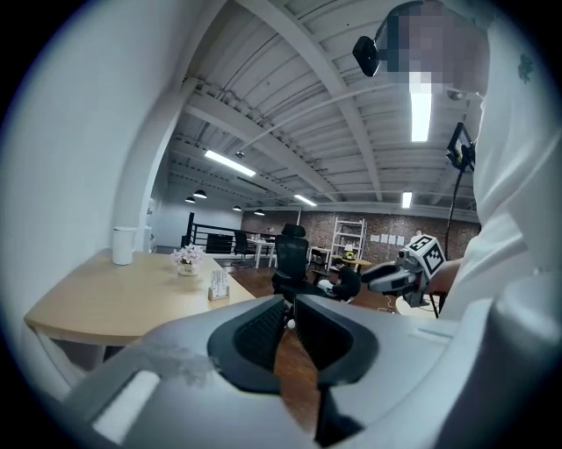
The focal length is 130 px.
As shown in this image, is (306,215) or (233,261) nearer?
(233,261)

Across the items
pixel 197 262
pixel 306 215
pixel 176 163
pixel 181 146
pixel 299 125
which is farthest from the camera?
pixel 306 215

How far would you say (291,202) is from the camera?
5202mm

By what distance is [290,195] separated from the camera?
4786 mm

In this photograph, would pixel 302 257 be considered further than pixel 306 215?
No

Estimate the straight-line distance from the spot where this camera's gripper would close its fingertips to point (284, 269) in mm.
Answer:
1493

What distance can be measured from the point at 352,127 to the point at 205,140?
3.018 m

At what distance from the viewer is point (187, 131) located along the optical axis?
7.002 ft

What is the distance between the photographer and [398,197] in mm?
3399

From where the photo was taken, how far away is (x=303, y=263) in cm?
166.5

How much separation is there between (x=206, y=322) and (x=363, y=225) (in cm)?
480.7

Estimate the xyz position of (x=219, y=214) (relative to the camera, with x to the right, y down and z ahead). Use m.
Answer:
(-2.423, -0.467, 4.647)

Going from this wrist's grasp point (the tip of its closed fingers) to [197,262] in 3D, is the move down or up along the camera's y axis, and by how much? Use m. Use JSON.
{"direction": "down", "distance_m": 0.165}

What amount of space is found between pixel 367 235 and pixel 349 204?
1.234m

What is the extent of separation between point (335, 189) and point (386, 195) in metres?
1.681

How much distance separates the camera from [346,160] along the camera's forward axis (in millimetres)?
2601

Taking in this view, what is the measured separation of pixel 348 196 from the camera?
14.578ft

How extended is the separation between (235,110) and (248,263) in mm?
3676

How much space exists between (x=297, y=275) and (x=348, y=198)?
4.017m

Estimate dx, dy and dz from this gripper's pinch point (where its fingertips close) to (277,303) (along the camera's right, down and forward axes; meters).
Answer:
(-0.013, 0.007, -0.015)

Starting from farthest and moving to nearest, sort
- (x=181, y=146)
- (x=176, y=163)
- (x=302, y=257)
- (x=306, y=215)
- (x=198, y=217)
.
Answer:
1. (x=306, y=215)
2. (x=198, y=217)
3. (x=176, y=163)
4. (x=181, y=146)
5. (x=302, y=257)

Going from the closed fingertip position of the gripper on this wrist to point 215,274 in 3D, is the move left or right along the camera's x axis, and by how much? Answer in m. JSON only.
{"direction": "left", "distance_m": 0.339}

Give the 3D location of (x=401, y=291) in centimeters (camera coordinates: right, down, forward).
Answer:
(28.3, 15.6, 23.8)

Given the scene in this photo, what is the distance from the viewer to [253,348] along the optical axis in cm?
6.5

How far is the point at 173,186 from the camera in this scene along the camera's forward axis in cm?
396.0

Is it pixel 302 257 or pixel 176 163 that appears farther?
pixel 176 163

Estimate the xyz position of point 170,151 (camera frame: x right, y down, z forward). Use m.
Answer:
(-3.084, -2.068, 2.667)
